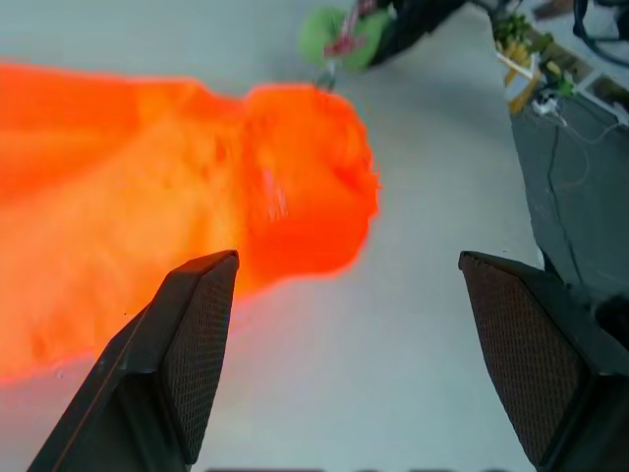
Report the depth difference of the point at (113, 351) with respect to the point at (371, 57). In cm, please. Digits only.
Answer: -19.1
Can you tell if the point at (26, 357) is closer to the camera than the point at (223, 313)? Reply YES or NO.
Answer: NO.
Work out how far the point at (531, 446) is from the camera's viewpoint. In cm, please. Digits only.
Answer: 7.1
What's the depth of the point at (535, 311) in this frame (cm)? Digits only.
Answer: 7.2
